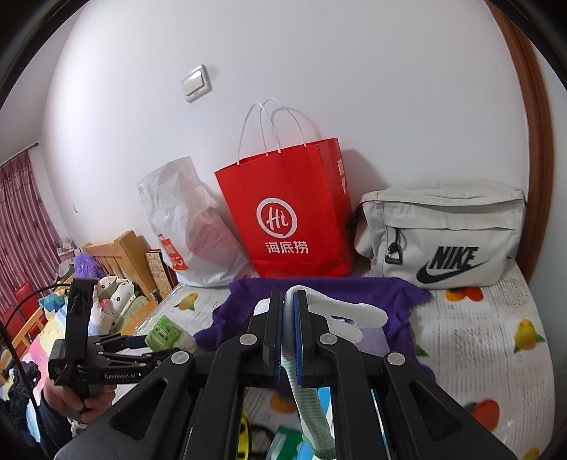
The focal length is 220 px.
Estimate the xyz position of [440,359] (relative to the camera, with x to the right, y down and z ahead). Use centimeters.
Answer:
(21.9, 17.1, 22.3)

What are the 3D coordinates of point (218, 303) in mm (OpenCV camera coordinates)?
(-164, 148, 486)

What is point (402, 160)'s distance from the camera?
15.11 inches

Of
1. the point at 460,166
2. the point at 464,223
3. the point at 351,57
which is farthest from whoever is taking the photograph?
the point at 460,166

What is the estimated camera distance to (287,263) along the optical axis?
465mm

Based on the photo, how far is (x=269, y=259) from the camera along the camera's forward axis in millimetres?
487

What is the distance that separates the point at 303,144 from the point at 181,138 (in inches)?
14.66

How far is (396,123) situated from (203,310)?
58.7 cm

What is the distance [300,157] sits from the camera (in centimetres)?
33.6

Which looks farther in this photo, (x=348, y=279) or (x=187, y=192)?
(x=187, y=192)

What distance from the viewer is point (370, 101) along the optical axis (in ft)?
1.130

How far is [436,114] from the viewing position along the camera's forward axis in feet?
0.996

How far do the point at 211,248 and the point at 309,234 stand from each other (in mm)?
230

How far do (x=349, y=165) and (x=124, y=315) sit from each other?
1315 millimetres

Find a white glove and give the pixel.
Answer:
[340,311]

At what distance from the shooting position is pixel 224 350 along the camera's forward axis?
0.228ft

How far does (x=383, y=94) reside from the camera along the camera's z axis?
327mm

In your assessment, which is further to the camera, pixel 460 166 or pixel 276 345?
pixel 460 166
